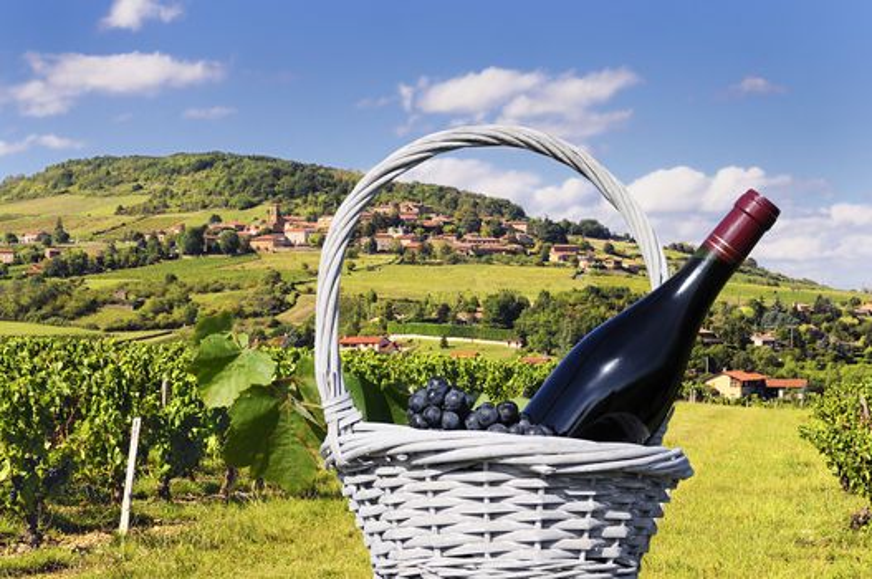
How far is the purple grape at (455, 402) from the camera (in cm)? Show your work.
Edges: (442, 403), (468, 403)
Physical size: about 3.9 cm
Size in the image = 468 - 442 = 26 px
Focal length: about 1020 px
Distance from the camera = focal length * physical size / size in the image = 1020 * 3.9 / 26 = 153.0 cm
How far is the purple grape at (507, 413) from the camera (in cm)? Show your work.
Edges: (508, 400), (508, 425)
Physical size: about 3.8 cm
Size in the image = 425 - 400 = 25 px
Distance from the camera = focal length * physical size / size in the image = 1020 * 3.8 / 25 = 155.0 cm
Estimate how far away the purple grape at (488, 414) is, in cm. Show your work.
Edges: (481, 403), (492, 424)
Physical size: about 3.5 cm
Size in the image = sqrt((492 - 481)^2 + (424 - 403)^2) = 24 px
Distance from the camera = focal length * physical size / size in the image = 1020 * 3.5 / 24 = 148.8 cm
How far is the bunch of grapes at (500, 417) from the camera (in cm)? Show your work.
Edges: (408, 424), (553, 431)
Physical size: about 21.8 cm
Size in the image = sqrt((553 - 408)^2 + (431 - 424)^2) = 145 px
Distance from the camera = focal length * physical size / size in the image = 1020 * 21.8 / 145 = 153.4 cm
